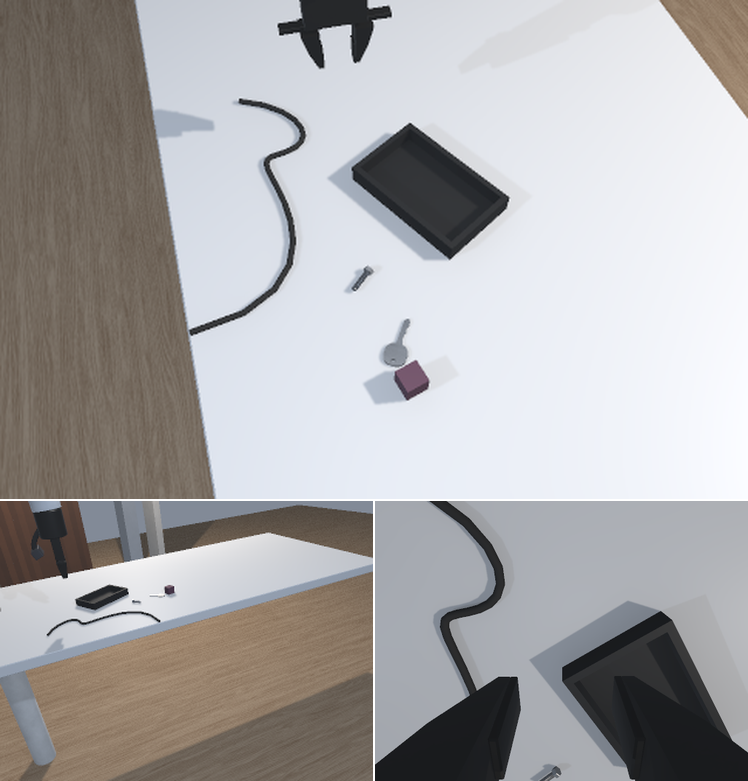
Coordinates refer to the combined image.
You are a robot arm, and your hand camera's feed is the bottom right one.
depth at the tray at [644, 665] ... 21cm
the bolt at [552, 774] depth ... 26cm
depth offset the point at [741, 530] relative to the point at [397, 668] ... -4cm
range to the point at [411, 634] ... 20cm
